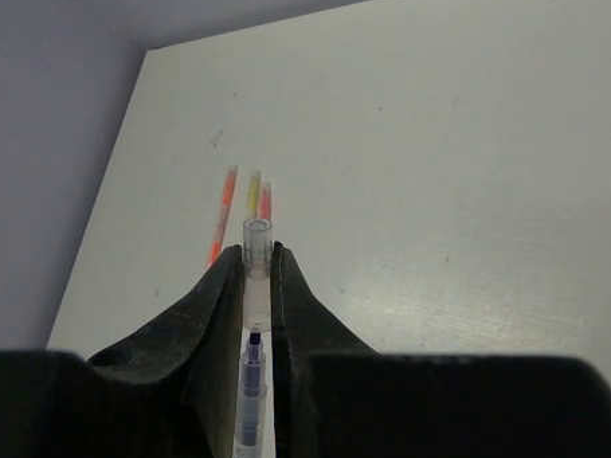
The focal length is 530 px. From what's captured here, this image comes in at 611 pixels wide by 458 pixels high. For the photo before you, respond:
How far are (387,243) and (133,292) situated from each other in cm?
37.7

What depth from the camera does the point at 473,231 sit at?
461 millimetres

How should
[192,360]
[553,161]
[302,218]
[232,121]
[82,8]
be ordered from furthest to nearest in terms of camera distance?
[82,8], [232,121], [302,218], [553,161], [192,360]

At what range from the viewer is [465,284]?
452 mm

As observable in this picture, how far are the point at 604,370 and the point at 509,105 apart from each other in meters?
0.229

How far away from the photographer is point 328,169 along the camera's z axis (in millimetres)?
572

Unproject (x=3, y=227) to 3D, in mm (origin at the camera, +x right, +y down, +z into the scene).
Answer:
(-446, -1, 752)

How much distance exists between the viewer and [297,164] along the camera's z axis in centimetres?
60.0

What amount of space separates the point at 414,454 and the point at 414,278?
1.507ft

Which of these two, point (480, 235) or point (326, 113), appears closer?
point (480, 235)

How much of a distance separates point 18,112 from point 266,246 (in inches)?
29.99

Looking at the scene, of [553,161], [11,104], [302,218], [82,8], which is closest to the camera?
[553,161]

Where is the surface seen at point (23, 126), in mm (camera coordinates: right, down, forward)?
(-423, -153, 758)

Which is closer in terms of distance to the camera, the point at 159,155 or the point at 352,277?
the point at 352,277

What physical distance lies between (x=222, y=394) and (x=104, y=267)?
746 millimetres

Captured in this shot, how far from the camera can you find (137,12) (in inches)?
31.16

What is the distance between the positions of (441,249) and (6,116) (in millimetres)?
643

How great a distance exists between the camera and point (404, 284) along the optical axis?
484mm

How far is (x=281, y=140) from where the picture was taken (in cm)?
62.8

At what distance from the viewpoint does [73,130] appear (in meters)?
0.820

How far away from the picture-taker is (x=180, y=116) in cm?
76.5

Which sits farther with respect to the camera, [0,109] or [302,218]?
[0,109]

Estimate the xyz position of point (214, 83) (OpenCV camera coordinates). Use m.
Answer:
(-0.131, -0.208, 0.739)
